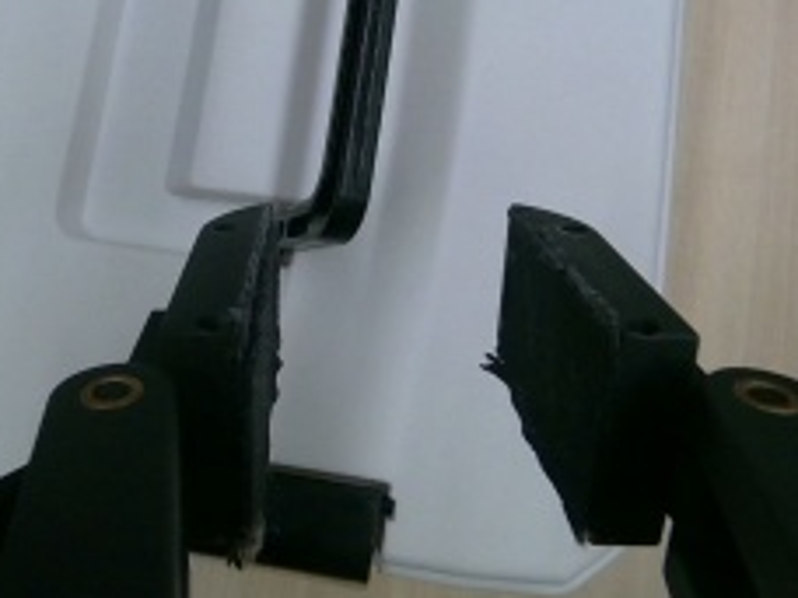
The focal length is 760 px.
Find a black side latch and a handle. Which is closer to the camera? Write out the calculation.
Black side latch: pixel (330, 522), depth: about 16.6 cm
Handle: pixel (365, 61), depth: about 14.1 cm
Comparison: 14.1 < 16.6
Answer: handle
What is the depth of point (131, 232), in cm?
18.5
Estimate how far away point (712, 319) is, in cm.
30.3
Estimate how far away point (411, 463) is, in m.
0.167
